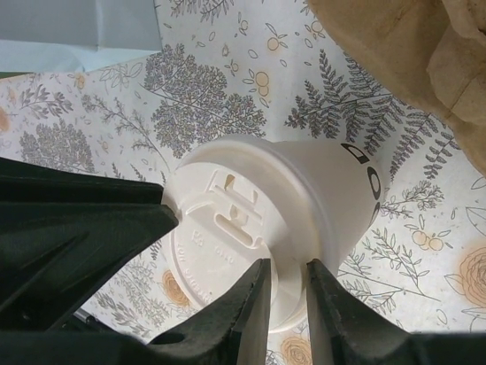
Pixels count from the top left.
Assuming x increases rightward, does the pale-blue paper bag at pixel (9,35) have a larger x-coordinate than the image's centre pixel? -> no
Which way, left or right, is the correct direction to pan the camera to centre the pale-blue paper bag at pixel (9,35)? -> left
